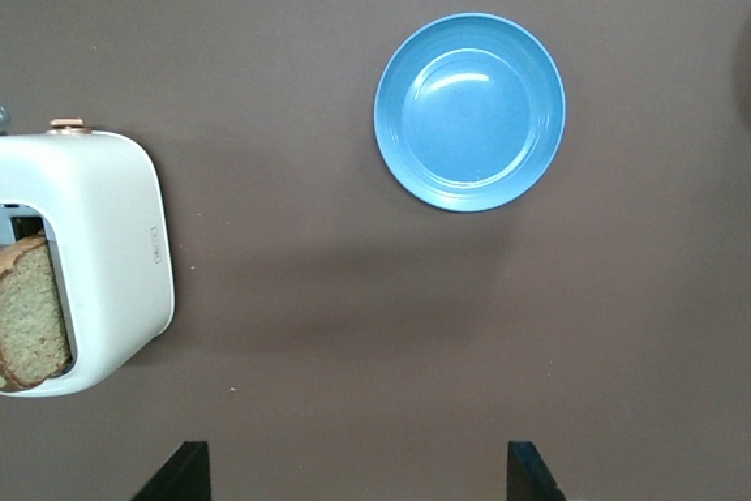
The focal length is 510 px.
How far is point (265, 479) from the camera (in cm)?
65.3
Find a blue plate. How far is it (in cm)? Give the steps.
Pixel: (471, 97)
Edge pixels: (470, 13), (470, 210)
Size in the image = 210 − 13 = 197 px
True size ≈ 19.8 cm
Distance = focal length × true size ÷ size in the image = 510 × 19.8 ÷ 197 = 51.3 cm
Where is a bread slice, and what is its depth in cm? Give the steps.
Pixel: (18, 333)
Edge pixels: (1, 252), (29, 388)
Size in the image = √((29 − 1)² + (388 − 252)²) = 139 px
True size ≈ 10.6 cm
Distance = focal length × true size ÷ size in the image = 510 × 10.6 ÷ 139 = 38.9 cm
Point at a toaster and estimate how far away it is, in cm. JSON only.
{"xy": [80, 183], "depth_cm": 41.1}
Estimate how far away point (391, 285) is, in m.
0.591
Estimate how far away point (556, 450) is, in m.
0.654
